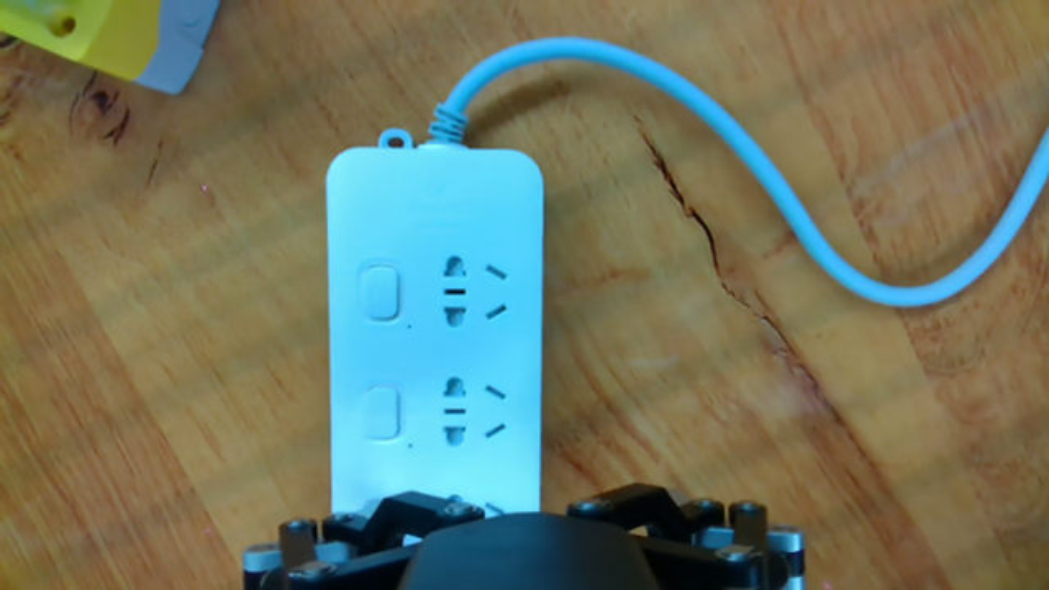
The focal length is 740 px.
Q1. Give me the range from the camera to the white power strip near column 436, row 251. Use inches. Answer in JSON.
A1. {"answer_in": 10}

